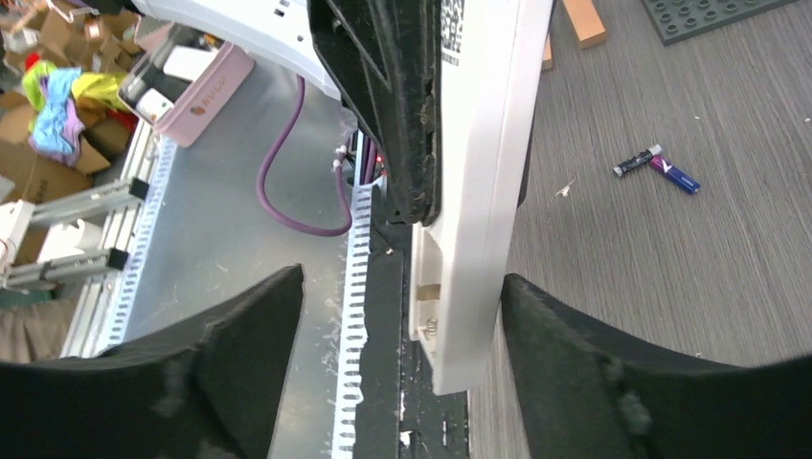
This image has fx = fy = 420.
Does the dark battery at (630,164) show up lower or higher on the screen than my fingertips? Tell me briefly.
In the image, the dark battery at (630,164) appears higher than the fingertips.
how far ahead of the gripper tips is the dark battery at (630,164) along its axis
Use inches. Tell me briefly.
Approximately 7.6 inches.
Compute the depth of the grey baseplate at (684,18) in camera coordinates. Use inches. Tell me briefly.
Around 15.4 inches.
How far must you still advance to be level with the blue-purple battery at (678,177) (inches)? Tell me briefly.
6.7 inches along the approach axis.
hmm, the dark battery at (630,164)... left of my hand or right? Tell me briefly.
right
